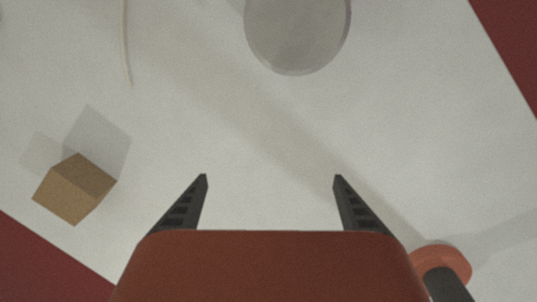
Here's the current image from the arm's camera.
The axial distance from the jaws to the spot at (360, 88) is 14.5 cm.
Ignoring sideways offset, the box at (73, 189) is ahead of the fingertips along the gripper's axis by 10.5 cm.
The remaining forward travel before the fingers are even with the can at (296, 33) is 4.0 cm.
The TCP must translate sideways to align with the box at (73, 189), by 25.0 cm left.
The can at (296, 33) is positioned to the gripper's right.
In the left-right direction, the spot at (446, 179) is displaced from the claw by 22.4 cm right.
